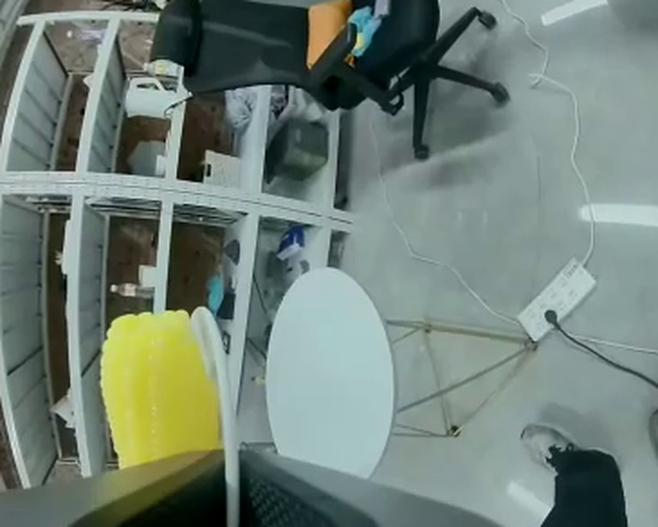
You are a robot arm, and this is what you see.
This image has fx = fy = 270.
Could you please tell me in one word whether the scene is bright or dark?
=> Bright
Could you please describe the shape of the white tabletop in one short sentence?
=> The white tabletop looks oval from this angle.
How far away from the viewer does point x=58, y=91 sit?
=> 41.8 inches.
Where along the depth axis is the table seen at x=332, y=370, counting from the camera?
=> 19.7 inches.
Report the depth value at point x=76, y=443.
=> 44.2 inches.
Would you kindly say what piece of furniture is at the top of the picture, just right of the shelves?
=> A black office chair
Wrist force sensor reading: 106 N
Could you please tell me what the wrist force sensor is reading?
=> 106 N
